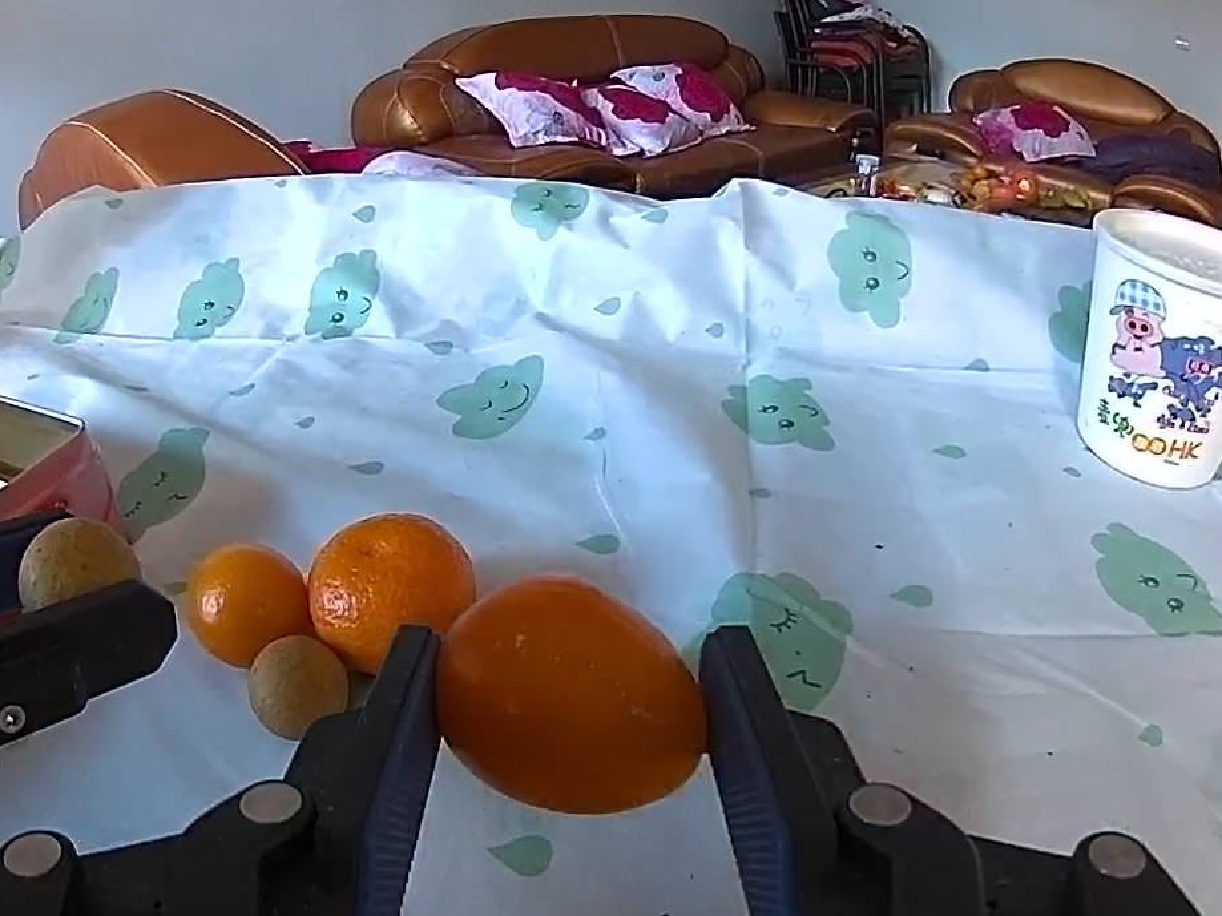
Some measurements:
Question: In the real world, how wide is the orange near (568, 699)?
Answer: 4.0 cm

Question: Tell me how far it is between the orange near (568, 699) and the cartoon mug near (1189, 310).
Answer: 28.1 cm

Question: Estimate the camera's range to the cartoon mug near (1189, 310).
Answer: 23.8 cm

